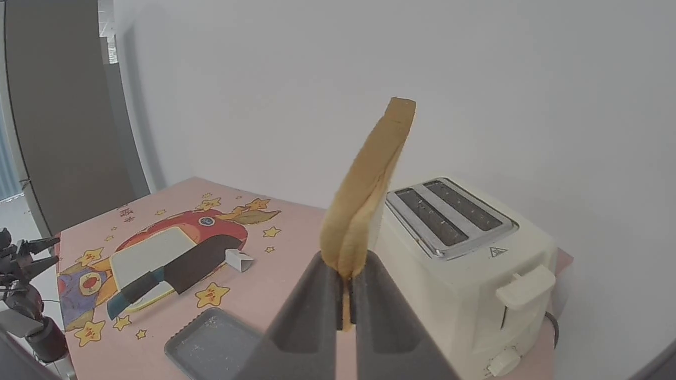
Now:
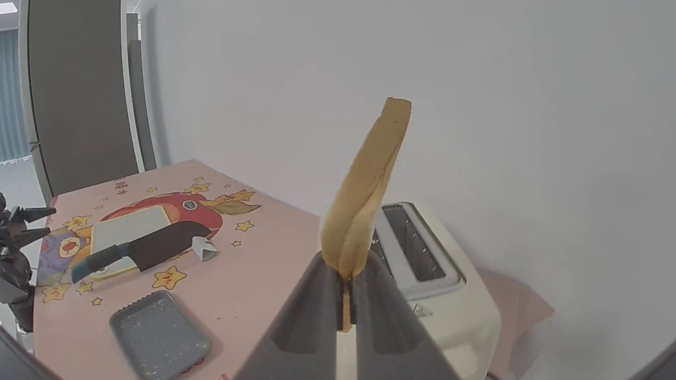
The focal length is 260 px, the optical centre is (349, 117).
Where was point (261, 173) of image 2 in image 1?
[274, 179]
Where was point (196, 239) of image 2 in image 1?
[230, 252]
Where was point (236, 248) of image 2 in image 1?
[271, 254]
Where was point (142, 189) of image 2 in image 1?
[150, 213]
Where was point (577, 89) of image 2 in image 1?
[568, 64]
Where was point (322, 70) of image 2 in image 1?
[334, 71]
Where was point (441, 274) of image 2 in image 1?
[497, 224]
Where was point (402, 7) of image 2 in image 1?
[409, 6]
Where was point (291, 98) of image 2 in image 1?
[303, 101]
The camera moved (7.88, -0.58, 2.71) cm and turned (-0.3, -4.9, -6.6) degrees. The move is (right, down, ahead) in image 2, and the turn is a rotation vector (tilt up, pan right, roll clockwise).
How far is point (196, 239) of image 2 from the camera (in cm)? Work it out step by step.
In image 1: (230, 252)
Lens distortion: too large to triangulate
Depth ≈ 43.4 cm
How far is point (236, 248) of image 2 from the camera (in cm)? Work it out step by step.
In image 1: (271, 254)
Lens distortion: too large to triangulate
Depth ≈ 45.5 cm
